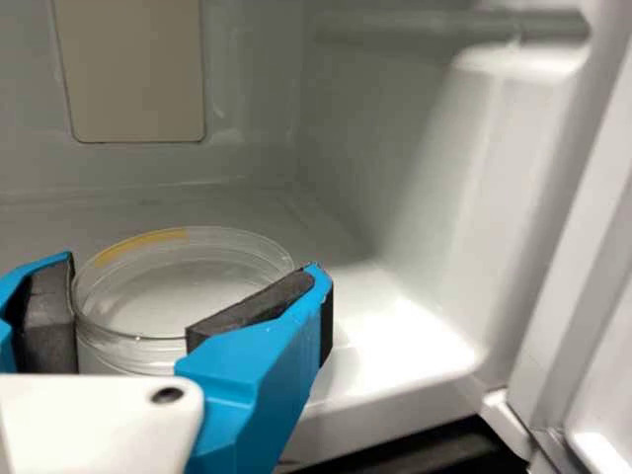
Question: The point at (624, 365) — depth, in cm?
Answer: 15.0

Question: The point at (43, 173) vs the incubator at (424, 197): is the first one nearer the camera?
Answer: No.

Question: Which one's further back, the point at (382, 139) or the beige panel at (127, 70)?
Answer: beige panel at (127, 70)

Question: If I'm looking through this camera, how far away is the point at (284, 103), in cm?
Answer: 40.1

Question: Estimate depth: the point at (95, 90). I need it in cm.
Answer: 35.2

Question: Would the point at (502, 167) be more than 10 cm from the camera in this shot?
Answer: Yes.

